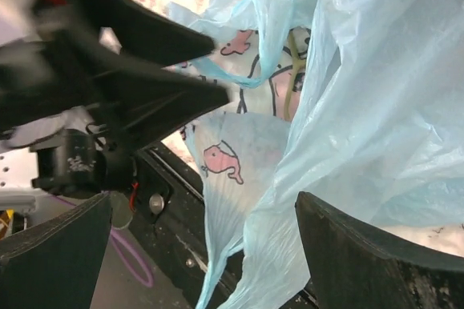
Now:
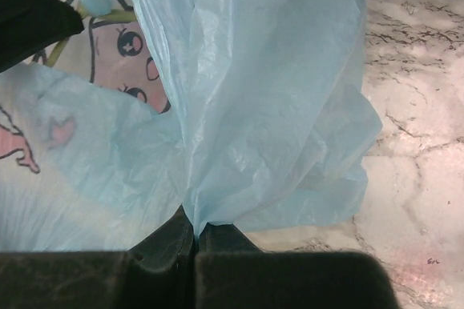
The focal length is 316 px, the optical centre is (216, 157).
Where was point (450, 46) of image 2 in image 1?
out of view
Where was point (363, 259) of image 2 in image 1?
on the gripper
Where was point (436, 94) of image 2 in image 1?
out of view
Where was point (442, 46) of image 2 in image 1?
out of view
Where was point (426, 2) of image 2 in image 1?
out of view
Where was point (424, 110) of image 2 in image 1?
out of view
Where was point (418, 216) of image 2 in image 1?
out of view
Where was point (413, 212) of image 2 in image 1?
out of view
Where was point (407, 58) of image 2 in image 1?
out of view
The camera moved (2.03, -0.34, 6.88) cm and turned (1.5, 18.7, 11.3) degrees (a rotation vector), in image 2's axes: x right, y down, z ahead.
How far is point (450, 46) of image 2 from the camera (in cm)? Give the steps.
Match in image 1: out of view, so can't triangulate
Depth ~ 22.1 cm
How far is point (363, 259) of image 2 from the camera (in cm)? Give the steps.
Match in image 1: it moves with the camera, so can't triangulate
Depth ~ 3.4 cm
